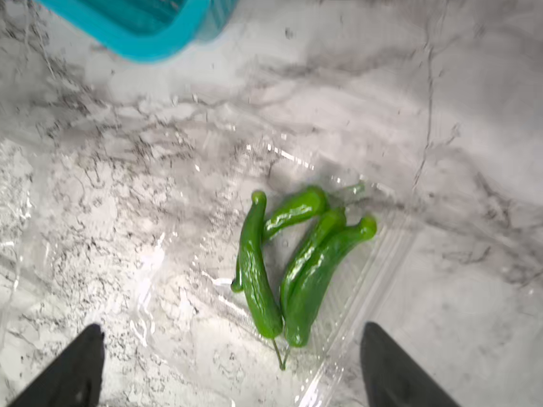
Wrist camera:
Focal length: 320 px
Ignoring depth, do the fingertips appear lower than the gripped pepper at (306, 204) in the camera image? Yes.
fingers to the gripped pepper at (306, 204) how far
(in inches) 5.9 in.
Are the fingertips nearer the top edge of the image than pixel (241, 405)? Yes.
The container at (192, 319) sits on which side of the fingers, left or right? Left.
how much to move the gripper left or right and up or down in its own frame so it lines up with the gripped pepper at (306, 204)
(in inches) Right: 2.1 in and down: 1.6 in.
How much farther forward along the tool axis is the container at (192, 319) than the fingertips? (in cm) 12.7 cm.
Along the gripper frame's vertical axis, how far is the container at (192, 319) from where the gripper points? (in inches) Down: 5.8 in.
